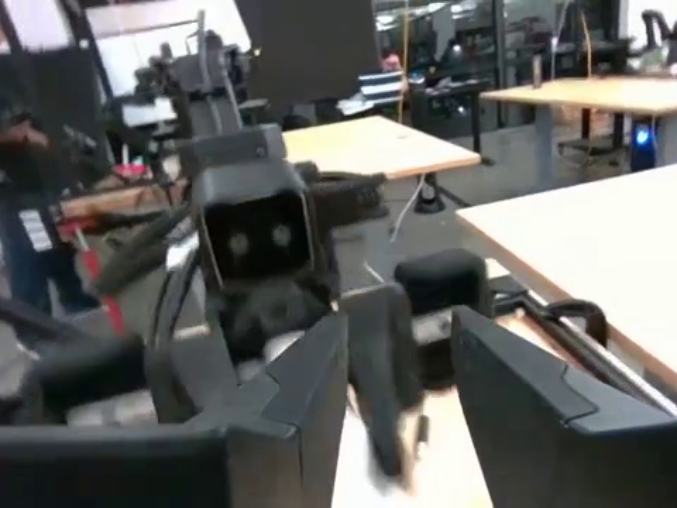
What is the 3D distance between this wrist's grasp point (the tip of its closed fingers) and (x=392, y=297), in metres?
0.069

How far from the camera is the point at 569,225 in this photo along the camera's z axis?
878 millimetres

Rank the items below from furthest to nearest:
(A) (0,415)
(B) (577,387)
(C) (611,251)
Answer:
(C) (611,251) → (A) (0,415) → (B) (577,387)

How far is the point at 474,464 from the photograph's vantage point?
0.426 meters

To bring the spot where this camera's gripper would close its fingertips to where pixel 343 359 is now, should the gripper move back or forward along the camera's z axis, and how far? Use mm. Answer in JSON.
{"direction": "back", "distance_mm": 20}

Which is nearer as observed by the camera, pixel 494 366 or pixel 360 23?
pixel 494 366

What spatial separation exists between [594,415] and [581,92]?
10.319 feet

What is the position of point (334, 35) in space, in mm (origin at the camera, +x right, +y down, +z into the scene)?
(-20, -1485, 3126)

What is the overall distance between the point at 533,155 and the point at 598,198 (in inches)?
124.33

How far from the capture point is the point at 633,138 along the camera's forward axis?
280.5 centimetres

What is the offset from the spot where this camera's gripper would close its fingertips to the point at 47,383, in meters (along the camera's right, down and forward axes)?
(-0.127, 0.031, 0.071)

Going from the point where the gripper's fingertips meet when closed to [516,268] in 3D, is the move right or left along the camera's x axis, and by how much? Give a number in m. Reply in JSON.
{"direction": "right", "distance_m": 0.298}

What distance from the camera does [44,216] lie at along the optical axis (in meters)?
2.028

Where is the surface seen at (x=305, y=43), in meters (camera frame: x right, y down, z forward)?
(-0.218, -1.415, 3.093)

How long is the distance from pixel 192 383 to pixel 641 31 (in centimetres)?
395.2

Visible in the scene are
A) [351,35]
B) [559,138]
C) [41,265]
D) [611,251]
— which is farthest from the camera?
[559,138]

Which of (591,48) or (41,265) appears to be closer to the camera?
(41,265)

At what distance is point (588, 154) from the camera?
3.498m

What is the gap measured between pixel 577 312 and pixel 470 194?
289.9 centimetres

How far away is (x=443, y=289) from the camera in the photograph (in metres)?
0.208

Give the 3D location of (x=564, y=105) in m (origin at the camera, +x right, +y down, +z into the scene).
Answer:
(1.296, -0.852, 2.532)

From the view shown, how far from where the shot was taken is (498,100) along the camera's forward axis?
10.639 ft

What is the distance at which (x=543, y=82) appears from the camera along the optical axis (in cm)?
327.3

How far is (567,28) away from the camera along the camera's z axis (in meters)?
3.358

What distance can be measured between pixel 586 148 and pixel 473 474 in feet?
12.378

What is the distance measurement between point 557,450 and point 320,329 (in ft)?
0.156
